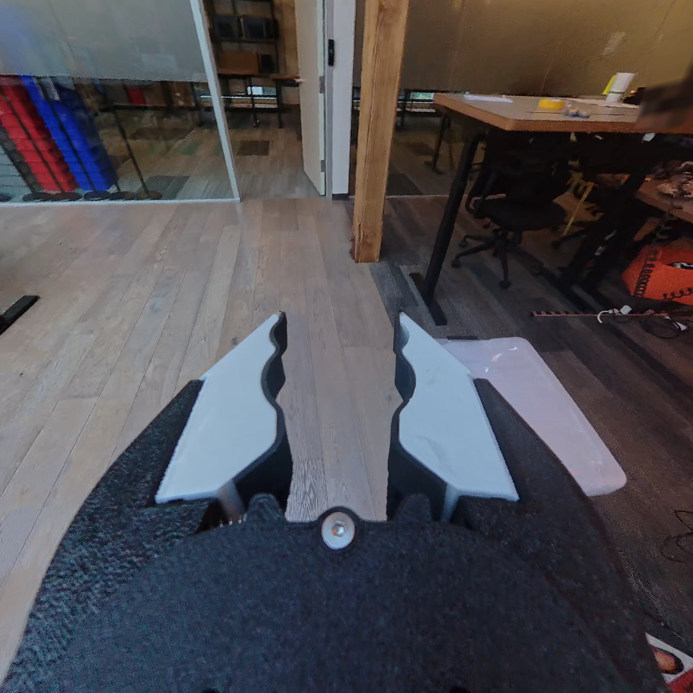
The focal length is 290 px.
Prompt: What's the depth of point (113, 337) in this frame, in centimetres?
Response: 161.4 cm

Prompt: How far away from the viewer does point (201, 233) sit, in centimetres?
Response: 251.9 cm

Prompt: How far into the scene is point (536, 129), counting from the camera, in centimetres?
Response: 101.2 cm

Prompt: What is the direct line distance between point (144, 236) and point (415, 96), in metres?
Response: 2.859 m

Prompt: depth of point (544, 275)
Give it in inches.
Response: 88.0 in

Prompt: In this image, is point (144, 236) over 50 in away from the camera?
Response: yes

